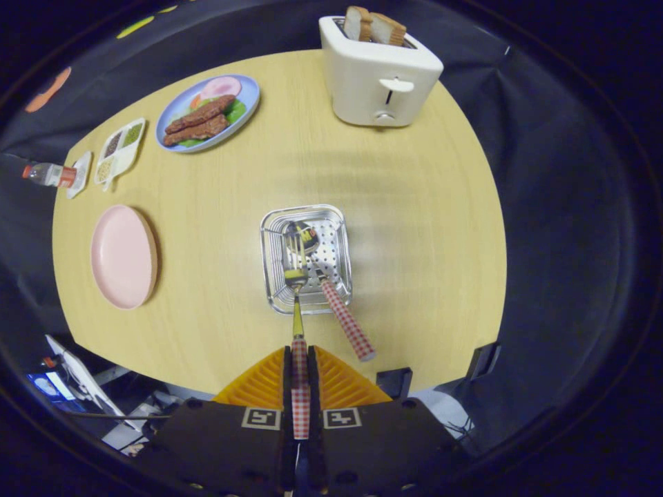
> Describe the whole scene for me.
A light wooden table is seen from above, with a metal basket of utensils near the middle and a gripper with orange fingers at the bottom edge. Around the basket are a white toaster with bread in it, a blue plate of meat and greens, an empty pink plate, a small divided dish and a bottle. The area around the table is covered in dark material.
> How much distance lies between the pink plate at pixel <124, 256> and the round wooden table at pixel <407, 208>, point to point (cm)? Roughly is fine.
50
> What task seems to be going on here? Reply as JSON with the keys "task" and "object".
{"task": "handling a utensil at the metal basket", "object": "fork with a red-and-white checkered handle"}
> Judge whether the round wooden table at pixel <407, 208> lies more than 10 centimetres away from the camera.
yes
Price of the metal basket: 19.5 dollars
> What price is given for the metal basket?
The metal basket is priced at 19.5 dollars.
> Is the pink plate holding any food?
No, the pink plate is empty.
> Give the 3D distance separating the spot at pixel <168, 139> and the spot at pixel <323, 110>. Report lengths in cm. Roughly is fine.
27
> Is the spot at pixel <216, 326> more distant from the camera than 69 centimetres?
no
